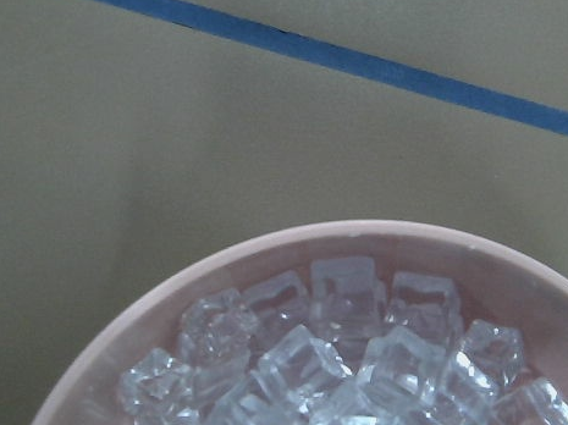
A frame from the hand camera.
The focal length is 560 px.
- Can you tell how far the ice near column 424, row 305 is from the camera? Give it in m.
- 0.201 m
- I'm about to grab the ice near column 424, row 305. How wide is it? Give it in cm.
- 2.6 cm
